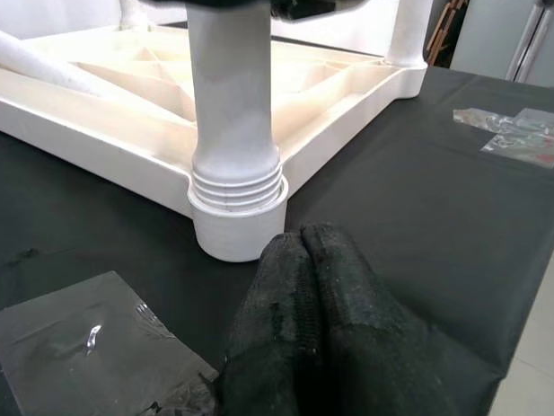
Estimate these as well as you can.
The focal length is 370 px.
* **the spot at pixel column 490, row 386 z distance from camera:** 158 mm
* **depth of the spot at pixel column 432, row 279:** 211 mm
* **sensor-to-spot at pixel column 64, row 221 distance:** 242 mm
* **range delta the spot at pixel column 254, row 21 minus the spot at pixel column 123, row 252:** -69 mm
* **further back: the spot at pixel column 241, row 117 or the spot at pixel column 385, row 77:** The spot at pixel column 385, row 77
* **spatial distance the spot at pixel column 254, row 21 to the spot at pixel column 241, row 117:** 42 mm
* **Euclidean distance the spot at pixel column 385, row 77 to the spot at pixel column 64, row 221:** 377 mm
